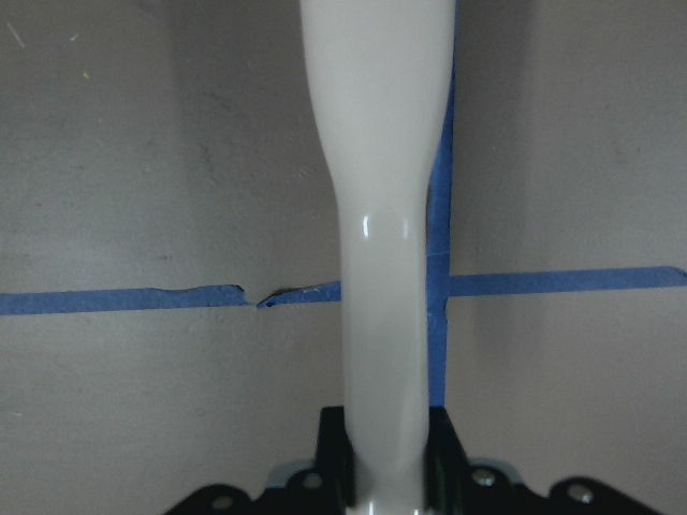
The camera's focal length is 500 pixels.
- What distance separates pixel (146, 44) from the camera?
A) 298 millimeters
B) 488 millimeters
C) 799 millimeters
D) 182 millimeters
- D
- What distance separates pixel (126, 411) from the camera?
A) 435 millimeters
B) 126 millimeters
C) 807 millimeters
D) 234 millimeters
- D
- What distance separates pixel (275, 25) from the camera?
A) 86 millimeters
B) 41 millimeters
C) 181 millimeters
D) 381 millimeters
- C
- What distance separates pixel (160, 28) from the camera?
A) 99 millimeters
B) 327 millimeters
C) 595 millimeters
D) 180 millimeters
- D
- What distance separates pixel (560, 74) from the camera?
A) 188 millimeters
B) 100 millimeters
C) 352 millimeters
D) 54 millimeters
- A
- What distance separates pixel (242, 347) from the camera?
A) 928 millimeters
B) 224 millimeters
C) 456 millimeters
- B
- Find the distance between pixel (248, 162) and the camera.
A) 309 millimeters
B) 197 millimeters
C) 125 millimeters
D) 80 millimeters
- B
